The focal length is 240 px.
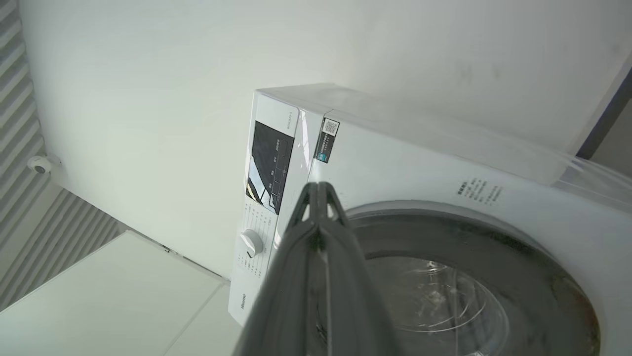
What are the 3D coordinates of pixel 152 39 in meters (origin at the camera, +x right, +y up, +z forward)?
(-0.718, 0.615, 1.067)

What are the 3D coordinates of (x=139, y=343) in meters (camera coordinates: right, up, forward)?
(-0.826, -0.795, 1.124)

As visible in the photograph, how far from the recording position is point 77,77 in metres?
1.301

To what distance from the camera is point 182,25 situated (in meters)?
0.999

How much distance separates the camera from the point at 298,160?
398 mm

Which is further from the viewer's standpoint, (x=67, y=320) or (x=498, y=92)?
(x=67, y=320)

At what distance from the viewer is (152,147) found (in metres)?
1.314

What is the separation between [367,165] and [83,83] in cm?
172.6

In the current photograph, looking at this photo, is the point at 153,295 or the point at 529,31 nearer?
the point at 529,31

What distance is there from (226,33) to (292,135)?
817 mm

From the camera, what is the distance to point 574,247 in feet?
0.993

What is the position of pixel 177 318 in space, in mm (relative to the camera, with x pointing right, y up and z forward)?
(-710, -740, 1254)

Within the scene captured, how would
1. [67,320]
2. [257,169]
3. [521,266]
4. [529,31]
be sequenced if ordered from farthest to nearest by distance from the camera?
[67,320], [529,31], [257,169], [521,266]

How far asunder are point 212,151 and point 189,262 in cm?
82.5

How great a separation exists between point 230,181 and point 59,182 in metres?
1.570

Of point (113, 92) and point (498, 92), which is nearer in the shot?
point (498, 92)

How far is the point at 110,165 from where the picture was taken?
1503 mm

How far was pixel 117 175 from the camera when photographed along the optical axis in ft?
4.953

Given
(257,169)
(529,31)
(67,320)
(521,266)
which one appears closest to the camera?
(521,266)

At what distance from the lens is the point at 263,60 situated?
0.949 m

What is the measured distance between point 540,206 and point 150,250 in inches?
74.16

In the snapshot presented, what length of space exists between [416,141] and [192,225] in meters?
1.438

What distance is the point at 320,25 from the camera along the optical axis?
84.4 cm
